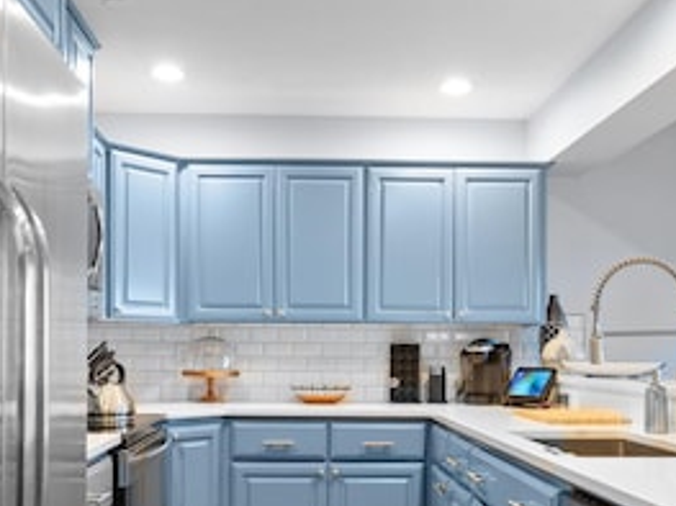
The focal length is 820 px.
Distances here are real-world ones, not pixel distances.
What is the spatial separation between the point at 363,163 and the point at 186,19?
133 centimetres

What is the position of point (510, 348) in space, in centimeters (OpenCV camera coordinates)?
(98, 55, 463)

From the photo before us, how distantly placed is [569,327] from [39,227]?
3761 mm

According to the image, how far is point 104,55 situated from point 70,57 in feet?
3.58

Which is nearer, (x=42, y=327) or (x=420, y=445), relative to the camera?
(x=42, y=327)

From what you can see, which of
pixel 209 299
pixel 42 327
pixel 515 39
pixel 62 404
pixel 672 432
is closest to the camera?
pixel 42 327

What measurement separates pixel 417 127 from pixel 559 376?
1.68 meters

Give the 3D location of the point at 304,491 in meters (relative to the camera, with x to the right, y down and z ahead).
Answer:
(-0.16, 1.15, 3.78)

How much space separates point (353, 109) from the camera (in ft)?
15.3

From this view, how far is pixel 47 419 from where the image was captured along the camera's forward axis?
131 centimetres

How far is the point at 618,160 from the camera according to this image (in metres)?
4.96

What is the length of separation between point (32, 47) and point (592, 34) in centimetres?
276

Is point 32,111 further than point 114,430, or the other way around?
point 114,430

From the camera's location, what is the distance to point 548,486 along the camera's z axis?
202cm

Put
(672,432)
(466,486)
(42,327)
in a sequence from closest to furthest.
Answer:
1. (42,327)
2. (672,432)
3. (466,486)

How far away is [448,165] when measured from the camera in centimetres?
447

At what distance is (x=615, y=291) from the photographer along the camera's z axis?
4869 millimetres

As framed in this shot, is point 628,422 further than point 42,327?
Yes

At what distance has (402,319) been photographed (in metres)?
4.37

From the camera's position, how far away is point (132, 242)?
13.3 ft

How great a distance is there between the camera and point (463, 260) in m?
4.43

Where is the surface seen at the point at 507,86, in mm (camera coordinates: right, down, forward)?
(845, -814, 4221)

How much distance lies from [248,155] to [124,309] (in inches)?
49.7
